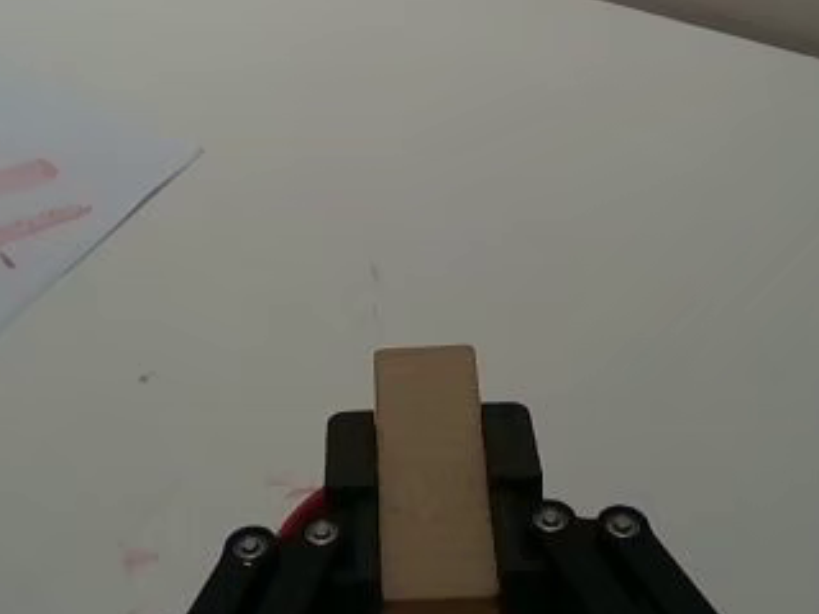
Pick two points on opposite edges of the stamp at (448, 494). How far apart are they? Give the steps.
True size ≈ 1.6 cm
Endpoints: (379, 498), (486, 492)
Size in the image = sqrt((486 - 379)^2 + (498 - 492)^2) = 107 px
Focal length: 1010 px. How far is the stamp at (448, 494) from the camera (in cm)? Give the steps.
Depth = focal length * true size / size in the image = 1010 * 1.6 / 107 = 15.1 cm
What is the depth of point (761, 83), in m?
0.341
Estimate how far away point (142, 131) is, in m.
0.311
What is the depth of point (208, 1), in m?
0.372
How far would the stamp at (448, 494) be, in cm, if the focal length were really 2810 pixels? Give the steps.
Depth = focal length * true size / size in the image = 2810 * 1.6 / 107 = 42.0 cm
